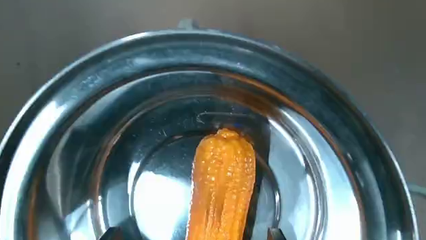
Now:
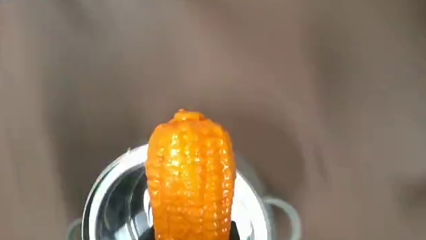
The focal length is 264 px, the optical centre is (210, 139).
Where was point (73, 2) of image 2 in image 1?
out of view
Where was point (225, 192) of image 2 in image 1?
moved
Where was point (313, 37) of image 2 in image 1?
out of view
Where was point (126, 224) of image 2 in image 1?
[89, 206]
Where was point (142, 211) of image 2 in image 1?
[121, 185]
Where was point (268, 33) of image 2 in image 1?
out of view
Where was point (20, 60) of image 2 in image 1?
out of view
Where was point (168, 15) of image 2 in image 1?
out of view
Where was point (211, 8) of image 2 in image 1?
out of view
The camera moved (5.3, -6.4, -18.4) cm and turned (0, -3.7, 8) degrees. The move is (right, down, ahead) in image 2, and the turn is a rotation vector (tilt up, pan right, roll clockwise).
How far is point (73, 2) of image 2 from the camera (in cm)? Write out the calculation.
In image 1: out of view, so can't triangulate
Depth by eye: about 46.7 cm
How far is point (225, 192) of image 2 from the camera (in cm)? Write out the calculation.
In image 1: it moved, so can't triangulate
Depth by eye: about 11.1 cm
